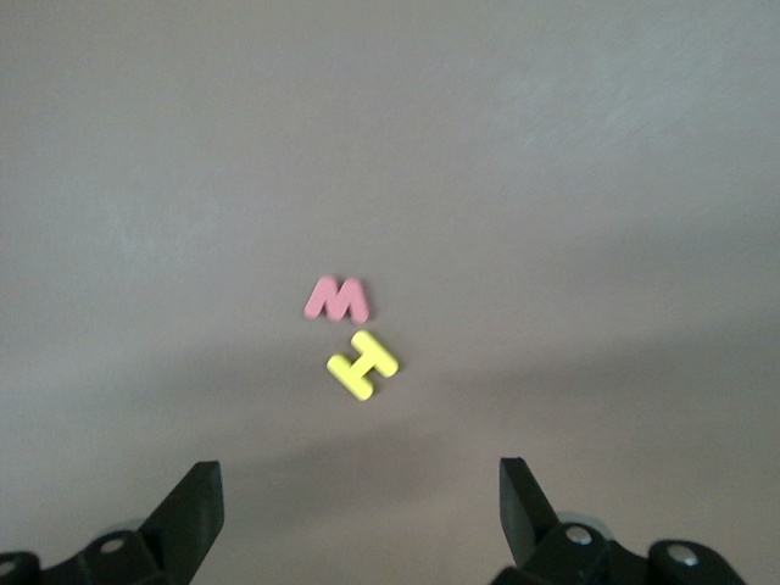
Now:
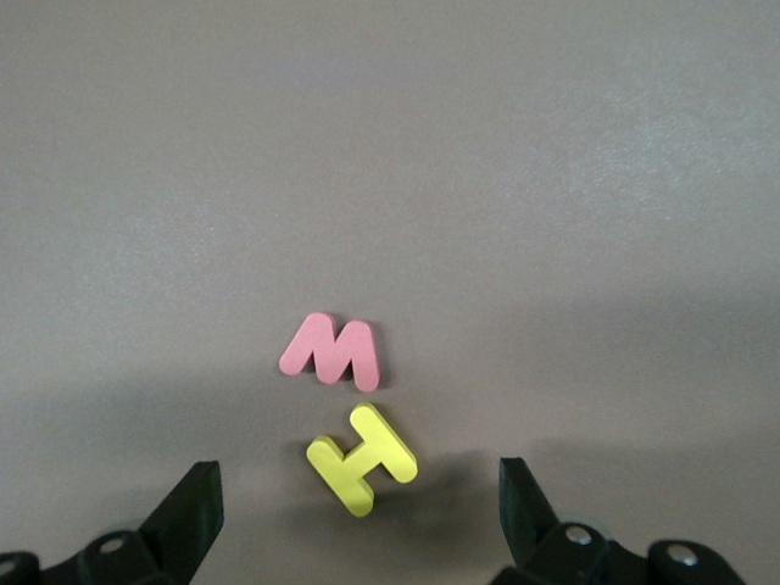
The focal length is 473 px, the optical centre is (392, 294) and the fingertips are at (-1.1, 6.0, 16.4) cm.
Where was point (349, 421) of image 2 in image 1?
[352, 343]
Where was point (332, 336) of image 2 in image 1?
[336, 290]
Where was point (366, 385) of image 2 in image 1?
[360, 319]
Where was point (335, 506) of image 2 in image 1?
[347, 398]
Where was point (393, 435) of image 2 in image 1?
[380, 348]
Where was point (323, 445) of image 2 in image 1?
[337, 359]
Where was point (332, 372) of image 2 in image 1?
[338, 313]
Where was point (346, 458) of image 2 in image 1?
[352, 366]
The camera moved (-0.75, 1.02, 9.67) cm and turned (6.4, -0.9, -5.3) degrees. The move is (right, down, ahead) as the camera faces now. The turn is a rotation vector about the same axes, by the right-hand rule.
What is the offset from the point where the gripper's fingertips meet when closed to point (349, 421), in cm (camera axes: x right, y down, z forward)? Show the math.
Match in image 1: (352, 343)
Lens distortion: small
With the camera's turn undone = (352, 343) rotated by (-6.4, 0.9, 5.3) degrees = (352, 393)
Parallax in y = 393 - 421 = -28 px
Pixels from centre = 393 - 294 = 99 px
Depth = (focal length * move down - pixels from centre * move ahead) / parallax = (473 * 1.02 - 99 * 9.67) / (-28) = (482.46 - 957.33) / (-28) = -474.87 / (-28) = 17.0 cm
Right of the camera = (x - centre x) * depth / focal length = (349 - 392) * 17.0 / 473 = -1.5 cm
Down from the camera = (y - centre y) * depth / focal length = (421 - 294) * 17.0 / 473 = 4.6 cm
Offset = (right, down, depth) - fingertips = (-1.5, 4.6, 17.0) - (-1.1, 6.0, 16.4) = (-0.4, -1.4, 0.6) cm
Between the fingers? maybe
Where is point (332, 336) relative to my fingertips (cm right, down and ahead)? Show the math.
Match in image 1: (336, 290)
Lens distortion: small
With the camera's turn undone = (336, 290) rotated by (-6.4, 0.9, 5.3) degrees = (341, 338)
Parallax in x = 341 - 332 = 9 px, too small to triangulate
Depth by eye: about 16.6 cm
Right of the camera = (x - centre x) * depth / focal length = (332 - 392) * 16.6 / 473 = -2.1 cm
Down from the camera = (y - centre y) * depth / focal length = (336 - 294) * 16.6 / 473 = 1.5 cm
Offset = (right, down, depth) - fingertips = (-2.1, 1.5, 16.6) - (-1.1, 6.0, 16.4) = (-1.0, -4.5, 0.2) cm
Between the fingers? no
